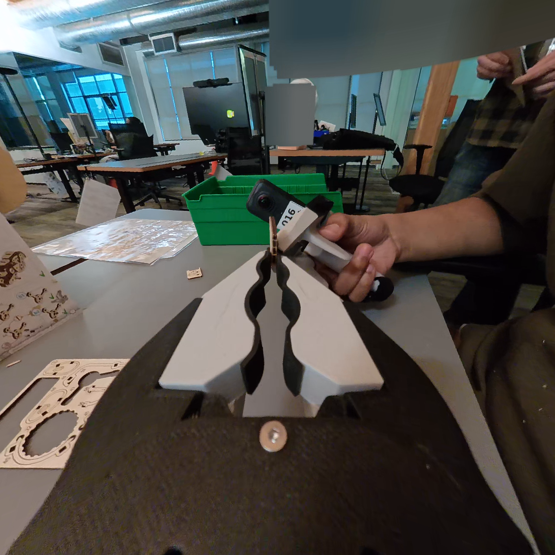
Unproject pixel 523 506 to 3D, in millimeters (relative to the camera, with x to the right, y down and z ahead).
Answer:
(149, 139, 141)

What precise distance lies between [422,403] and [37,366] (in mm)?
332

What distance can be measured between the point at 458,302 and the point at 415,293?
21.9cm

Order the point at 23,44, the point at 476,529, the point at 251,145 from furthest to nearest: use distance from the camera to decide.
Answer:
1. the point at 23,44
2. the point at 251,145
3. the point at 476,529

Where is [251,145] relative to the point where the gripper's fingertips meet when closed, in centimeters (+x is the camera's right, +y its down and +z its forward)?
(-33.5, -169.7, 286.1)

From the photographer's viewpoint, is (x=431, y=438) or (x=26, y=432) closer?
(x=431, y=438)

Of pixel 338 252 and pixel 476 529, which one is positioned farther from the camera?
pixel 338 252

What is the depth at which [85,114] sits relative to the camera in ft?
10.627

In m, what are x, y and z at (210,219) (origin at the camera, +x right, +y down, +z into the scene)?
(-0.126, -0.108, 0.438)

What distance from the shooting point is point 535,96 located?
58.5cm

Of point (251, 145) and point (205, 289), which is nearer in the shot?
point (205, 289)

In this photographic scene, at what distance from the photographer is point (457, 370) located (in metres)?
0.214

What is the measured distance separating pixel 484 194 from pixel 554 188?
0.381 ft

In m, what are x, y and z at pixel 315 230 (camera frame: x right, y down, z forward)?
(0.033, -0.042, 0.206)

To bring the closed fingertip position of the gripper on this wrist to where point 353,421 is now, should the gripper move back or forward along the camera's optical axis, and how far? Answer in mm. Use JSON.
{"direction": "back", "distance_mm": 100}

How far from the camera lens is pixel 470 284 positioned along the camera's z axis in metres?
0.455

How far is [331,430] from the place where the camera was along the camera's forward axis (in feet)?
0.168

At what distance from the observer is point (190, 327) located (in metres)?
0.082

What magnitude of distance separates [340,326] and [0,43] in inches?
303.72

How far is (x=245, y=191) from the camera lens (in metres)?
0.590

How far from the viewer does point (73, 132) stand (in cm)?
342.6

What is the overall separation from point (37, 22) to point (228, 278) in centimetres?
755.1

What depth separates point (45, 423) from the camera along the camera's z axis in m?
0.185

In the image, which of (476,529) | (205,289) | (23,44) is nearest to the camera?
(476,529)

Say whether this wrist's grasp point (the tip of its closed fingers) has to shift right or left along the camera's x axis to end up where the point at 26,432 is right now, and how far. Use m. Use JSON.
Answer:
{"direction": "left", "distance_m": 0.191}

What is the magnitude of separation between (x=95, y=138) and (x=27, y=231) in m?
1.762

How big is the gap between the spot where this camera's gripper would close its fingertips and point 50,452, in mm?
213
